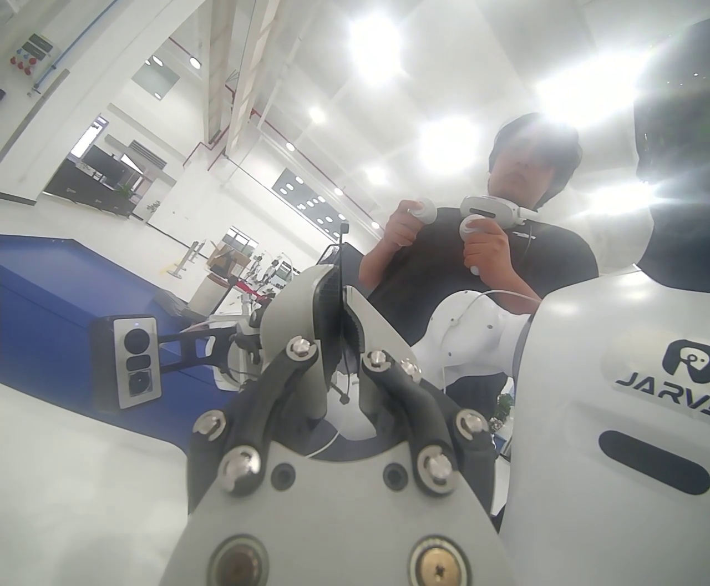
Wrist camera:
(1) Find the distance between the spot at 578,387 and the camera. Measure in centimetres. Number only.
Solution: 21.7
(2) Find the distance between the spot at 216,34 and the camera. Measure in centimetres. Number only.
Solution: 462.6
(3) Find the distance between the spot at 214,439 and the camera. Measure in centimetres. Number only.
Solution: 6.7
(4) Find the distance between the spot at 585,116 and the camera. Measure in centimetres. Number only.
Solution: 326.9
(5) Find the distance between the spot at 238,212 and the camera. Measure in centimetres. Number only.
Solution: 716.1
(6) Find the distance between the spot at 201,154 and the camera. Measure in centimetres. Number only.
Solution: 673.6
